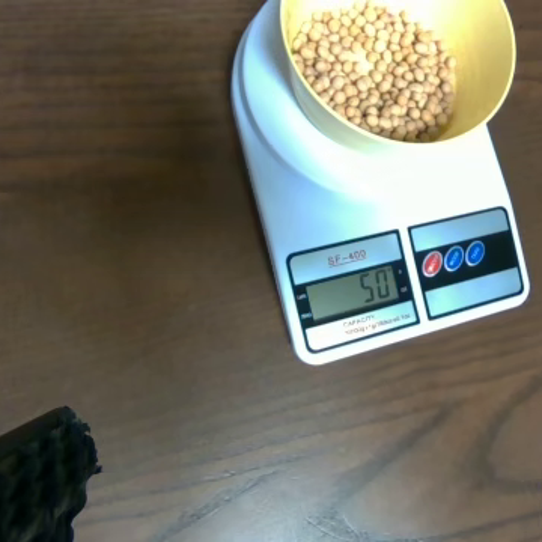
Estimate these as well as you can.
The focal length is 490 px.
Test item: indicate whether the bowl at (x=471, y=92) is located left or right of the gripper. -> Right
Would the gripper still be short of the bowl at (x=471, y=92) after advancing 100 mm in the direction it points? Write 1 for yes and 0 for no. -> 1
wrist camera vertical offset from the gripper's centerline to the bowl at (x=471, y=92)
A rough figure will do. -> Up: 43 mm
